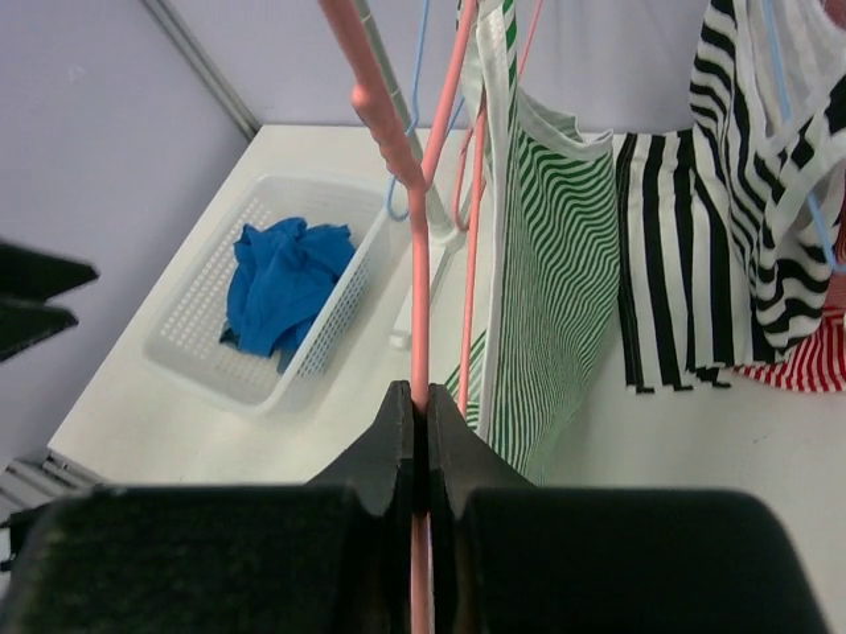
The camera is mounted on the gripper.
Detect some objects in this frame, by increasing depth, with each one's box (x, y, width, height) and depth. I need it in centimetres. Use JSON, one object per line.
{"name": "blue clothes hanger", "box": [763, 0, 83, 273], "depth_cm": 31.6}
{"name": "black white striped cloth", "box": [615, 0, 231, 392], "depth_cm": 57.9}
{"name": "blue cloth", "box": [221, 218, 133, 140], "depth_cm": 65.3}
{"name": "white metal rack", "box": [354, 0, 110, 349], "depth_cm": 71.9}
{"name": "white plastic basket", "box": [144, 173, 247, 240], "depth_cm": 73.4}

